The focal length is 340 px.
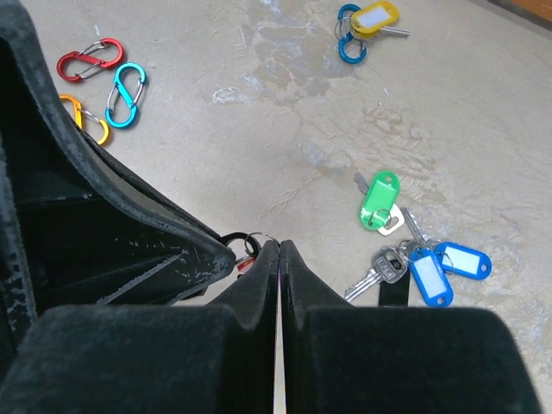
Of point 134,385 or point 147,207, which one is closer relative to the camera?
point 134,385

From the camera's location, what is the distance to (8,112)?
0.204 feet

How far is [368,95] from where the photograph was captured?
0.273 metres

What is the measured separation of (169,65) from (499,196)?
0.285 metres

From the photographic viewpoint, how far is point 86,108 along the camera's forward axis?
0.839ft

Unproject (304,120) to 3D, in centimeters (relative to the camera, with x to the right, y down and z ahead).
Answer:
(1.8, -7.2, 26.7)

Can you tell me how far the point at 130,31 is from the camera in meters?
0.265

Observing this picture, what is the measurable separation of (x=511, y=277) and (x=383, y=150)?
0.471ft

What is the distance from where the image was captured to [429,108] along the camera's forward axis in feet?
0.905

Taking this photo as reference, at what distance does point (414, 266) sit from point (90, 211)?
0.232m

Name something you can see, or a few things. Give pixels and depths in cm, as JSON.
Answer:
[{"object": "yellow-tagged key", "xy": [372, 18], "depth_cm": 27.0}]

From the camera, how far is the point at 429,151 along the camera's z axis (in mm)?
272

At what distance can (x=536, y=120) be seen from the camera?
0.281m

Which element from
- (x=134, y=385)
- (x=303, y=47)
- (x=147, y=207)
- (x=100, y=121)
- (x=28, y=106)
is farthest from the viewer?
(x=303, y=47)

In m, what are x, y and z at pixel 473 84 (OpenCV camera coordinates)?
(0.161, -0.107, 0.281)

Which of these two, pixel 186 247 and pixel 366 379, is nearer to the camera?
pixel 366 379

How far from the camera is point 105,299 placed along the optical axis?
0.342 ft

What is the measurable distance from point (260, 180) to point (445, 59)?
187mm
